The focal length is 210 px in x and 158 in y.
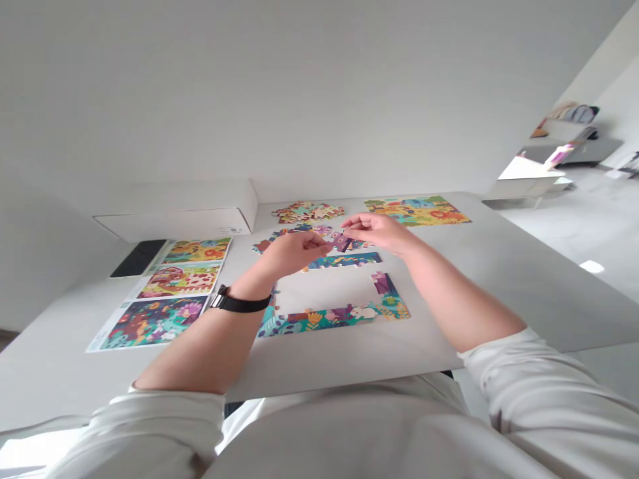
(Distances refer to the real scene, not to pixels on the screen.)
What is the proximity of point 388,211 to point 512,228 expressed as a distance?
38.4 centimetres

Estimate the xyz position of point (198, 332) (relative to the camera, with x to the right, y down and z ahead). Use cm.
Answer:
(-15.1, 15.5, 26.7)

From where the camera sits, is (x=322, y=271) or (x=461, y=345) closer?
(x=461, y=345)

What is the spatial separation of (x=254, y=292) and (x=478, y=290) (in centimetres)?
33.0

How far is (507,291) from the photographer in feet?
1.582

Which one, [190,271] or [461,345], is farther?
[190,271]

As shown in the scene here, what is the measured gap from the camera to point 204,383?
0.872ft

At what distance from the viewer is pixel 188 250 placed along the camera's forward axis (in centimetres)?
61.5

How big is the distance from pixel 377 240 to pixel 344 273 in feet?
0.634

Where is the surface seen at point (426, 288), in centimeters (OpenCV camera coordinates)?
(17.7, 10.7, 32.9)

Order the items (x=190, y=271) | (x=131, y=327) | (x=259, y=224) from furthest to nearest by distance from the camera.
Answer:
(x=259, y=224)
(x=190, y=271)
(x=131, y=327)

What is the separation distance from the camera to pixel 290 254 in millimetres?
325

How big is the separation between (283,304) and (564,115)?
397.2 cm

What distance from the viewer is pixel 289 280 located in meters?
0.503

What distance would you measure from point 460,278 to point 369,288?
7.90 inches

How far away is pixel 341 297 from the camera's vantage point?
0.450 meters

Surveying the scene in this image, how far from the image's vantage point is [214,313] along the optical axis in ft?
0.926

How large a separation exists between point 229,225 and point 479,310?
0.658 meters

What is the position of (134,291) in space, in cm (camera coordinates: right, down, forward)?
(-43.3, 16.4, 51.6)

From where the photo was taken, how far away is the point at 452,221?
67.0 centimetres

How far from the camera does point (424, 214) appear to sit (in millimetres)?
710

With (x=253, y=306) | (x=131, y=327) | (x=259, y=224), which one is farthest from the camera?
(x=259, y=224)
